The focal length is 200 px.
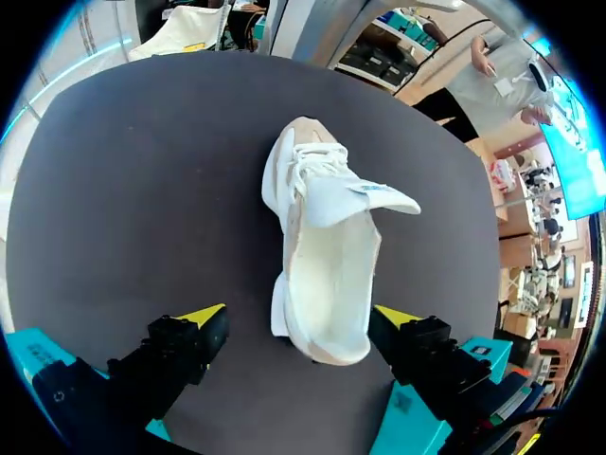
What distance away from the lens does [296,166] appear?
164 mm

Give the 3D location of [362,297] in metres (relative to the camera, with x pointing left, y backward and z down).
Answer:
(-0.058, -0.178, 0.062)

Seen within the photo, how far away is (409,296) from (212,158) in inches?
14.88

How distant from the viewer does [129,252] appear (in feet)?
0.621

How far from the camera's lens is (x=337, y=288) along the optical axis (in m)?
0.185

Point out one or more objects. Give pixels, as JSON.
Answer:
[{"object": "white lace-up shoe", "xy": [321, 255]}]

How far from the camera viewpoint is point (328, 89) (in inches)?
12.88

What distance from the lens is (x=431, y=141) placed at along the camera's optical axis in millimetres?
407

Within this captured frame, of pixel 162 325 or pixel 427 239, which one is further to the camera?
pixel 427 239

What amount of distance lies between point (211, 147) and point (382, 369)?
17.34 inches

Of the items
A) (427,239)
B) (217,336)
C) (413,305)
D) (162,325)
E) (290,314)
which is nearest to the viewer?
(162,325)

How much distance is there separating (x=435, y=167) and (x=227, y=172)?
450 mm

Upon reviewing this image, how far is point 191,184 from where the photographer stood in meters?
0.229

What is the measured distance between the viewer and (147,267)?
0.196 m

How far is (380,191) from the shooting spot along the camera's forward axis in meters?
0.108

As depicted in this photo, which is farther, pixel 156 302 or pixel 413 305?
pixel 413 305

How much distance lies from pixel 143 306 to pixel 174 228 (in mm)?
113

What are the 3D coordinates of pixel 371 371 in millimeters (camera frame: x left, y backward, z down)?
(-116, -258, 229)
